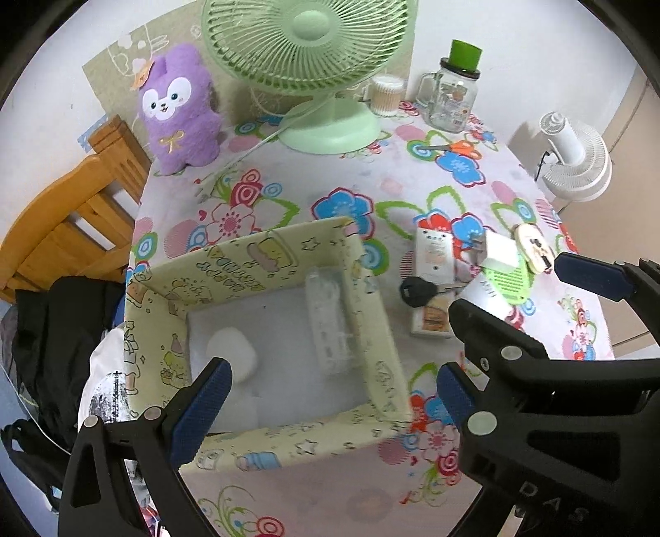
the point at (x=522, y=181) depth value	0.336 metres
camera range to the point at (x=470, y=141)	0.371 metres
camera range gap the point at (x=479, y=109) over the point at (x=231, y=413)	0.255 metres
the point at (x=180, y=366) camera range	0.208 metres
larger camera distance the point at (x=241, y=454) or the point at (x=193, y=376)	the point at (x=193, y=376)
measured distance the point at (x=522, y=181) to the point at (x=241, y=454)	0.545 metres
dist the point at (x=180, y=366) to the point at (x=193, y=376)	0.023 metres
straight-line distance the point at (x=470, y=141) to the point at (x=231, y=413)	0.563 metres
